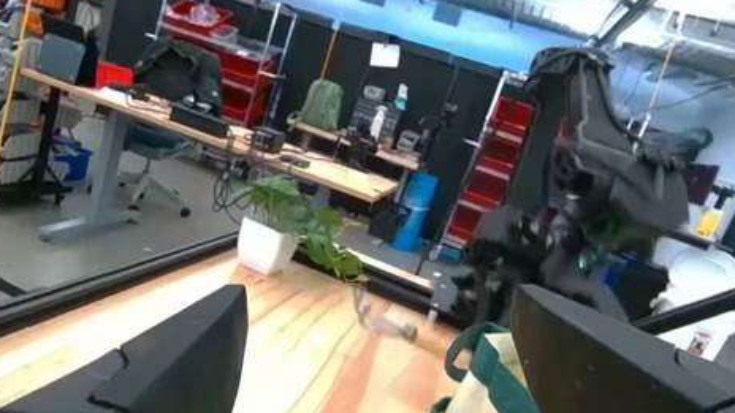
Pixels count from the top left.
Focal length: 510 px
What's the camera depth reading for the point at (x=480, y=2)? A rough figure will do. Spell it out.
Four hundred fifty-seven centimetres.
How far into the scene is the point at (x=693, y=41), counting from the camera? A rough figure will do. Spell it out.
Four hundred fifteen centimetres.
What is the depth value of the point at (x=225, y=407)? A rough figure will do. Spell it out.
Nine centimetres.
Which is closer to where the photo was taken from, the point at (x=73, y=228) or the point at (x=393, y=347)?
The point at (x=393, y=347).
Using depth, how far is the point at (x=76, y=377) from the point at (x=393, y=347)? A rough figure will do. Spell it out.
Fifty-eight centimetres.
